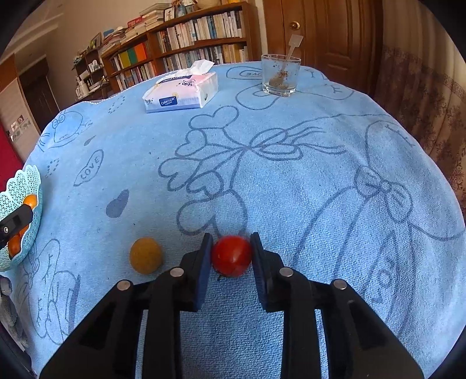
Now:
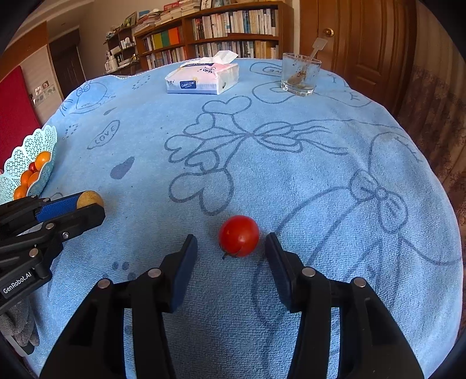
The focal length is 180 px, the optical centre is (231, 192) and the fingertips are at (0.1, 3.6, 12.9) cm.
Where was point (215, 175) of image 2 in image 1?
[223, 199]
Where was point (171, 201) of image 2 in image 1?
[182, 235]
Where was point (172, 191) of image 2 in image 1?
[181, 224]
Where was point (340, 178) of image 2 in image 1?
[345, 178]
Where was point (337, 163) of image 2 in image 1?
[338, 164]
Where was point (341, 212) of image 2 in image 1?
[353, 212]
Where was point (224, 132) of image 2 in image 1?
[220, 149]
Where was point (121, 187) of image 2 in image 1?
[122, 227]
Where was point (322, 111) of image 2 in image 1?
[311, 110]
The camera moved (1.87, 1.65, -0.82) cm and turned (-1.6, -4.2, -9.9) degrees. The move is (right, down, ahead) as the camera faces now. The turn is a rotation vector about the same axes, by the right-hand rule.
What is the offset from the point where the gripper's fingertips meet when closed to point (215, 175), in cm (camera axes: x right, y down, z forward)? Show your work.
Match in image 1: (223, 199)
Lens distortion: small
Without the rotation = (223, 199) rotated by (1.6, 4.2, 9.9) degrees = (235, 194)
Disparity in x = 235 − 215 = 20 px
Pixels from centre = 235 − 231 = 4 px
Depth = (focal length × move right − pixels from centre × move ahead) ÷ disparity = (180 × 1.87 − 4 × (-0.82)) ÷ 20 = (336.6 − (-3.28)) ÷ 20 = 339.88 ÷ 20 = 17.0 cm
Right of the camera = (x − centre x) × depth ÷ focal length = (215 − 231) × 17.0 ÷ 180 = -1.5 cm
Down from the camera = (y − centre y) × depth ÷ focal length = (175 − 192) × 17.0 ÷ 180 = -1.6 cm
From the fingertips = (right, down, depth) − fingertips = (-1.5, -1.6, 17.0) − (0.1, 3.6, 12.9) = (-1.6, -5.2, 4.1) cm
Would closing now pinch that exact spot? no
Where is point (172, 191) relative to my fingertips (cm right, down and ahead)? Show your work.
Match in image 1: (181, 224)
Lens distortion: small
Without the rotation = (181, 224) rotated by (1.6, 4.2, 9.9) degrees = (191, 211)
Disparity in y = 211 − 191 = 20 px
Pixels from centre = 211 − 192 = 19 px
Depth = (focal length × move down − pixels from centre × move ahead) ÷ disparity = (180 × 1.65 − 19 × (-0.82)) ÷ 20 = (297 − (-15.58)) ÷ 20 = 312.58 ÷ 20 = 15.6 cm
Right of the camera ≈ -5.3 cm
Down from the camera ≈ -0.1 cm
From the fingertips = (right, down, depth) − fingertips = (-5.3, -0.1, 15.6) − (0.1, 3.6, 12.9) = (-5.4, -3.7, 2.7) cm
Would closing now pinch that exact spot? no
